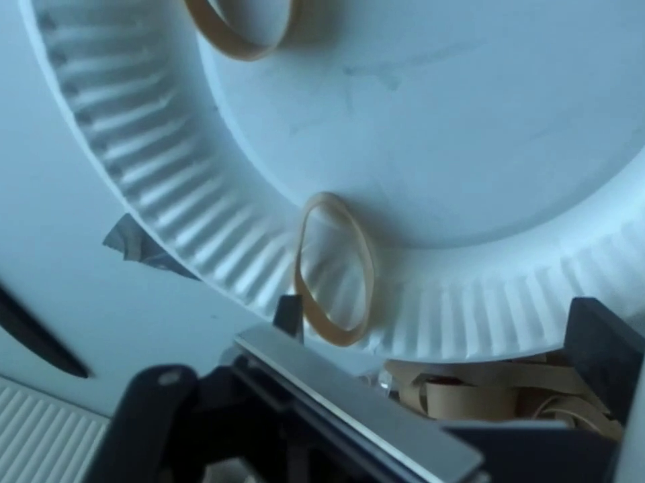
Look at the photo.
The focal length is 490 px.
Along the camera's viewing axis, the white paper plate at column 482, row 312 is 177mm out.
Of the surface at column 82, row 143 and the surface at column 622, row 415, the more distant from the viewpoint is the surface at column 82, row 143.
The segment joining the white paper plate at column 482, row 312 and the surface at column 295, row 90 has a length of 101mm.
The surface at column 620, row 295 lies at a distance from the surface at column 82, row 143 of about 180mm.
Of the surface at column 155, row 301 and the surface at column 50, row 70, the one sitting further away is the surface at column 155, row 301.
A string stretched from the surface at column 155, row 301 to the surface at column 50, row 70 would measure 119mm.
